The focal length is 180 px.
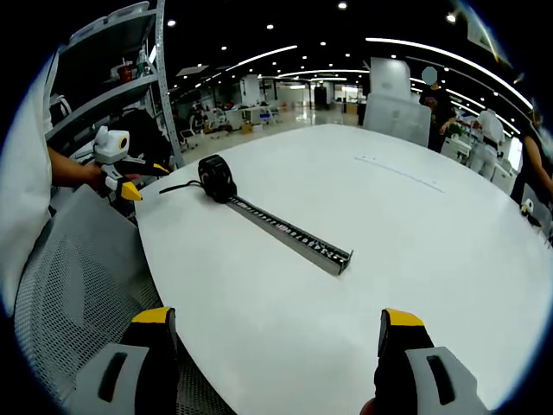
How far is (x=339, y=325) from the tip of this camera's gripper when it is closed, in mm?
65

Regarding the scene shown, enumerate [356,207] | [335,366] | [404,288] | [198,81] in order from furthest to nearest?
[198,81] > [356,207] > [404,288] > [335,366]

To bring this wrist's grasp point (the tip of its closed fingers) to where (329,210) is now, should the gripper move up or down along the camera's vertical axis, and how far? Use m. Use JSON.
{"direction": "up", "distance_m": 0.075}

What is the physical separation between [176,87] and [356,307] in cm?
642.9

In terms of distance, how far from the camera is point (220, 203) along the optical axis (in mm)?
333

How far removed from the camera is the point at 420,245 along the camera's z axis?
7.79 inches

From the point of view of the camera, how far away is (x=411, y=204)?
10.58 inches

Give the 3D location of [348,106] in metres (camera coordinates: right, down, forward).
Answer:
(2.085, -3.384, 4.487)

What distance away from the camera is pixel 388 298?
0.154 meters

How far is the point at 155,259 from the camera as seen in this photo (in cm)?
22.6

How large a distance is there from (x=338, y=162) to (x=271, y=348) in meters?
0.414

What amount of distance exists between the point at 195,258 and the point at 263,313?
117 mm

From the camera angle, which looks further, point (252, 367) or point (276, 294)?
point (276, 294)

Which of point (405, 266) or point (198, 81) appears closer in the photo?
point (405, 266)

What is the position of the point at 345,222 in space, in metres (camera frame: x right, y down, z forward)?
(0.094, 0.005, 0.250)

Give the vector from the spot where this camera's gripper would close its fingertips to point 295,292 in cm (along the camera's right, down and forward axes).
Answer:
(1.3, 1.3, 5.0)

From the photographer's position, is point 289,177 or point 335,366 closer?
point 335,366

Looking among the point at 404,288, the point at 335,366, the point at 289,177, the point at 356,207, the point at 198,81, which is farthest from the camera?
the point at 198,81

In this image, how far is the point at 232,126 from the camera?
4446mm

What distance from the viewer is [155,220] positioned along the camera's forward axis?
314mm

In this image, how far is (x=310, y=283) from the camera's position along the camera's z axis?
183 mm

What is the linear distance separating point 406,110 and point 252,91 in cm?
545.9

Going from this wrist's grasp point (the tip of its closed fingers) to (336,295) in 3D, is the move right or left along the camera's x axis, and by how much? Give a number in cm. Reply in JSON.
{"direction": "right", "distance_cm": 5.4}

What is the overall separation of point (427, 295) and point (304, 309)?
144mm

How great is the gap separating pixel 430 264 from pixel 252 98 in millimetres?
6134

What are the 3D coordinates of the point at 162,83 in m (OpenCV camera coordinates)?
(-0.673, -0.777, 0.666)

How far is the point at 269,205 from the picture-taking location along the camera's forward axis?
302mm
